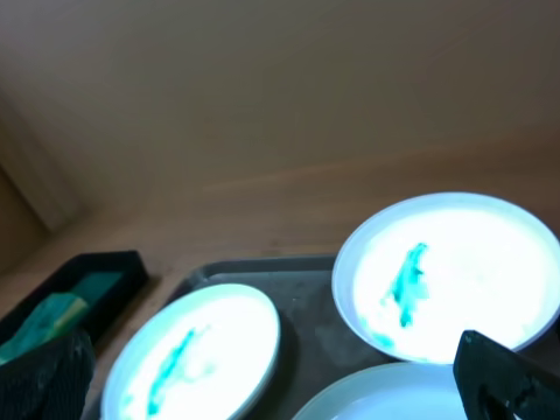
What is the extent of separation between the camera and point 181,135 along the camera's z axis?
2.465 ft

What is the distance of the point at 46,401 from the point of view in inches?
3.00

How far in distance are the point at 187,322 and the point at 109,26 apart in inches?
21.53

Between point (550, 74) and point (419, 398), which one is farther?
point (550, 74)

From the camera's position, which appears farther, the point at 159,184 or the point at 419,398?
the point at 159,184

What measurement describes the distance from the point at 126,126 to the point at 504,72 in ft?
2.243

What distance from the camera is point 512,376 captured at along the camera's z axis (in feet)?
0.243

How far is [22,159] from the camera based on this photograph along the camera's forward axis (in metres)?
0.881

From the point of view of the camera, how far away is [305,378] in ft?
1.041

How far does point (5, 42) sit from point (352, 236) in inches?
33.02

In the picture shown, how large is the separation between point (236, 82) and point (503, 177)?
0.426 m

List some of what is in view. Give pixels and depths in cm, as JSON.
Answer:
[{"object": "back plate", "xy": [447, 268], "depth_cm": 34.0}]

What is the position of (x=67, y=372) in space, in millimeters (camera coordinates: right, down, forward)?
(-47, 36, 82)

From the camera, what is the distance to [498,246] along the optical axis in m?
0.333

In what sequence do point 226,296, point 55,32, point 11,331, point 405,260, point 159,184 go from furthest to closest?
point 159,184 > point 55,32 > point 11,331 > point 226,296 > point 405,260

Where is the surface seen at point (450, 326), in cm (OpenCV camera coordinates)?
(13.5, 9.2, 30.0)

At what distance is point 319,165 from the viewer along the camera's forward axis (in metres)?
0.675

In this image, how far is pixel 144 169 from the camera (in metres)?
0.851
